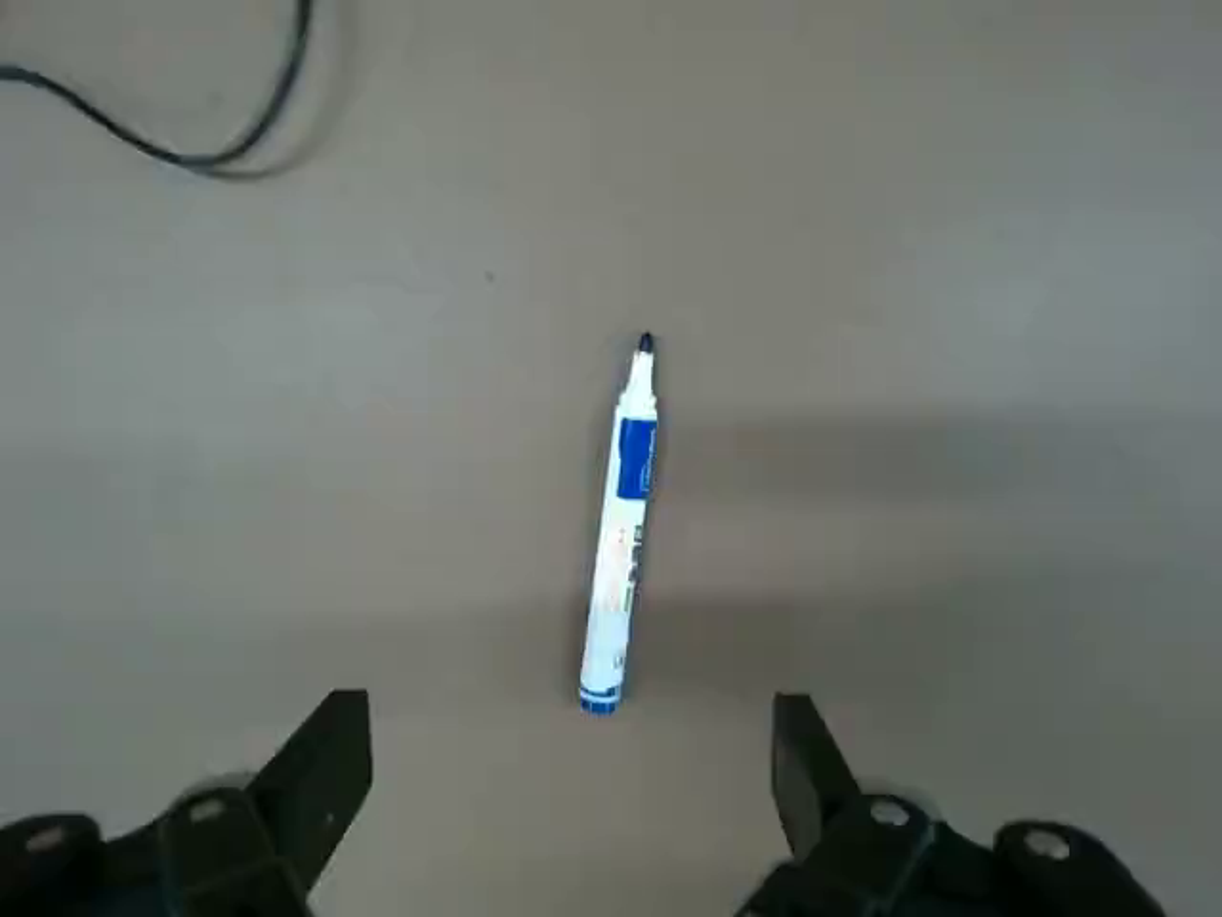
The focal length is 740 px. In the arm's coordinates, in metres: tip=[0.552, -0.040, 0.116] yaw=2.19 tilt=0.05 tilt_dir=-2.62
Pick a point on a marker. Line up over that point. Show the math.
Marker: at (634, 428)
Going straight down, the gripper lands at: (595, 584)
Gap right in the picture ≈ 0.014 m
Gap up in the picture ≈ 0.056 m
Picture right, in the arm's axes = (cos(yaw), sin(yaw)) = (cos(2.19), sin(2.19)) = (-0.580, 0.814)
Picture up, in the arm's axes = (-sin(yaw), cos(yaw)) = (-0.814, -0.580)
Move = gap right · picture right + gap up · picture up = 0.014 · (-0.580, 0.814) + 0.056 · (-0.814, -0.580) = (-0.054, -0.021) m
New position = tip + move = (0.552, -0.040) + (-0.054, -0.021) = (0.498, -0.061) m
Distance to move = √((-0.054)² + (-0.021)²) = 0.058 m
Lined up to begin with (within 0.02 m)? 0.058 ≥ 0.02, so no
